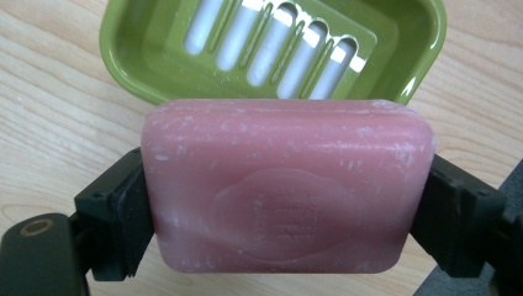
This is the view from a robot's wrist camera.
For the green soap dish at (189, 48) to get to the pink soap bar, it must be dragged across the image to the right.
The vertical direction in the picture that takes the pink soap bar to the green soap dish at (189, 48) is up.
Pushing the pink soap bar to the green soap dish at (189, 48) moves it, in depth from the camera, farther
